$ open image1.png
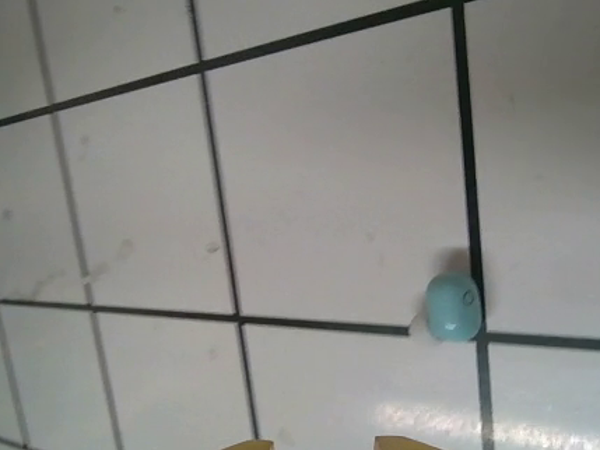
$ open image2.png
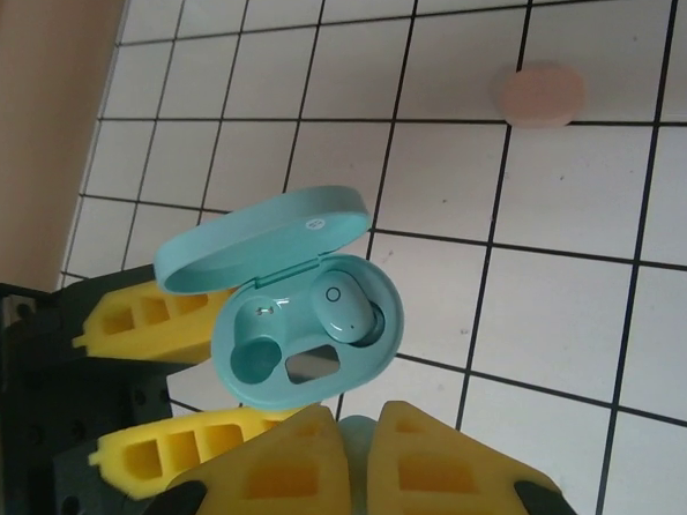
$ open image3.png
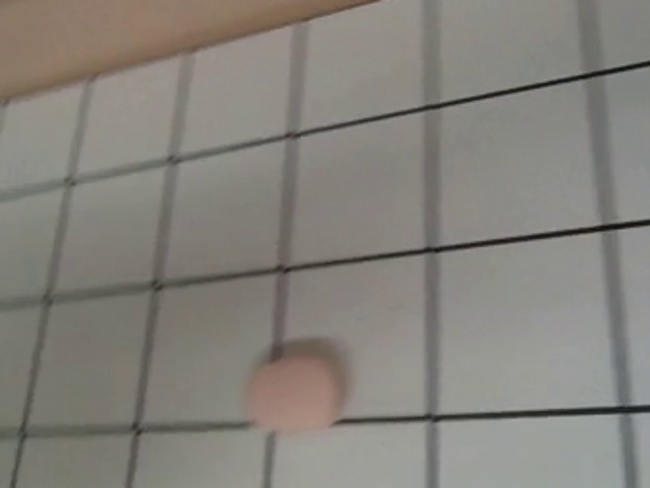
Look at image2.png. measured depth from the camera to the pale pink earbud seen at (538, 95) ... 33.7 centimetres
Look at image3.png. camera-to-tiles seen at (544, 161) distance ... 44.6 centimetres
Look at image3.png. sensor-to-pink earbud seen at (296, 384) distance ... 43.1 centimetres
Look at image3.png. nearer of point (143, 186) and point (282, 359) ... Point (282, 359)
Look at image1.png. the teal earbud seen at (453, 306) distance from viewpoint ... 16.1 centimetres
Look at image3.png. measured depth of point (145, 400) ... 49.8 centimetres
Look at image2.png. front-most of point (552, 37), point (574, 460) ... Point (574, 460)
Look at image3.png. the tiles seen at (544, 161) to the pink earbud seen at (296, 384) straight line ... 19.4 centimetres
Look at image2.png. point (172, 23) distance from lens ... 55.5 centimetres
